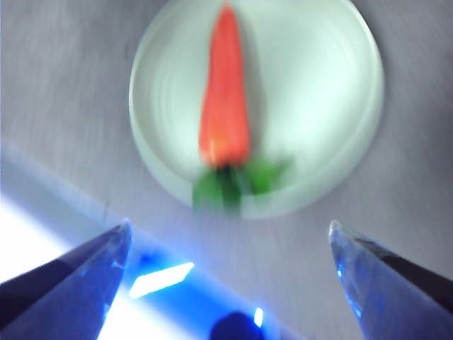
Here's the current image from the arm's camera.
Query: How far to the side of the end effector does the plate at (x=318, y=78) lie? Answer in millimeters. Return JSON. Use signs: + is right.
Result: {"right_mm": 71}
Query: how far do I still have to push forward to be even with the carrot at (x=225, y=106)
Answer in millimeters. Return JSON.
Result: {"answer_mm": 129}
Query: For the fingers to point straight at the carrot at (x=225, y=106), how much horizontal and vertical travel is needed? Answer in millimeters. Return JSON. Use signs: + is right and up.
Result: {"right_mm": -5, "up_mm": 29}
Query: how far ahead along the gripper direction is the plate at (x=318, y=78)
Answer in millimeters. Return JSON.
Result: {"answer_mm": 152}
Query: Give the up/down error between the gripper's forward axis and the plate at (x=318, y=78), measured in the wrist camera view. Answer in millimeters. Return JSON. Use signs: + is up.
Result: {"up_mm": 47}
